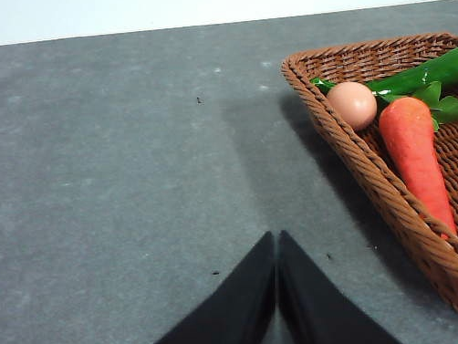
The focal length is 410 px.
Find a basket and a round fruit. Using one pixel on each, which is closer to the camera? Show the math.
Basket: at (379, 182), depth ~ 23.4 cm
Round fruit: at (352, 104), depth ~ 35.2 cm
Depths: 23.4 < 35.2
Closer: basket
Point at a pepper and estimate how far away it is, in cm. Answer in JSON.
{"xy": [443, 70], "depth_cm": 37.9}
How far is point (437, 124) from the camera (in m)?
0.363
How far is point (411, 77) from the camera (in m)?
0.392
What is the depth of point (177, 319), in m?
0.237
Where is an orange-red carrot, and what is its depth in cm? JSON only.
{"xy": [416, 152], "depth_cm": 29.4}
